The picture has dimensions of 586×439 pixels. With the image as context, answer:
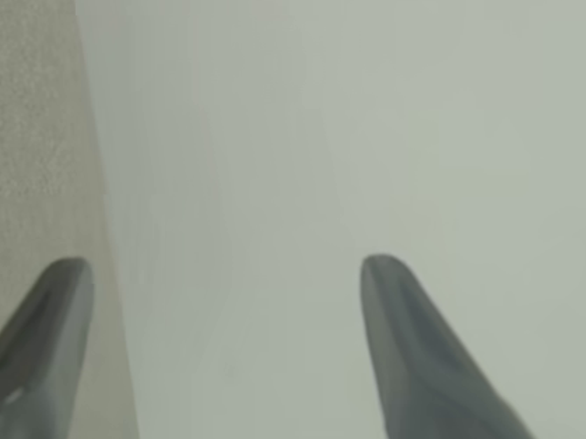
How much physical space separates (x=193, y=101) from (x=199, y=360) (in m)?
0.333

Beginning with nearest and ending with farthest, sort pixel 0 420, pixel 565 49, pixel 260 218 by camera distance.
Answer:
pixel 0 420
pixel 565 49
pixel 260 218

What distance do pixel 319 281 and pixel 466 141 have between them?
0.216 meters

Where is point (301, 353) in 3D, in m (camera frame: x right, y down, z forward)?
(0.009, 0.157, 0.805)

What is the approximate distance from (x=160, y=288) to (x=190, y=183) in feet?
0.471

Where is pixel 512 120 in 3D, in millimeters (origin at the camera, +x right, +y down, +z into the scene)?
(200, -90, 640)

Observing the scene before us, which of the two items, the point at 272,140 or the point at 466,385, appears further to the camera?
the point at 272,140

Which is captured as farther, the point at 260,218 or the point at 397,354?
the point at 260,218

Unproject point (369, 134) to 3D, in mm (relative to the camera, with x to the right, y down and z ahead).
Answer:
(72, -80, 652)

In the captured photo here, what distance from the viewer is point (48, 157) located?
0.294 m

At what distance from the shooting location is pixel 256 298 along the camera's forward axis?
0.763m

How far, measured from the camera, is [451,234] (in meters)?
0.709

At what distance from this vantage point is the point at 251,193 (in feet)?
2.265

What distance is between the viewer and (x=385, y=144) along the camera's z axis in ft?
2.153

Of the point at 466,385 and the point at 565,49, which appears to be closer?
the point at 466,385

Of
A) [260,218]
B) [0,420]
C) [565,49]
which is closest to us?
[0,420]

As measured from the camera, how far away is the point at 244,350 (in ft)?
2.644

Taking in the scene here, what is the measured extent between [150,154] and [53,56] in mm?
371

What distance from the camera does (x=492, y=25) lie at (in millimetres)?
594

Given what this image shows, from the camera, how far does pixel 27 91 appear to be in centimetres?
27.1

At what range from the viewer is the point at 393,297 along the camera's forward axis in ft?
0.314

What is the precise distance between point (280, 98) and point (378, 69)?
92mm

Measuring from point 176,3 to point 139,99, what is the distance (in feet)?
0.327
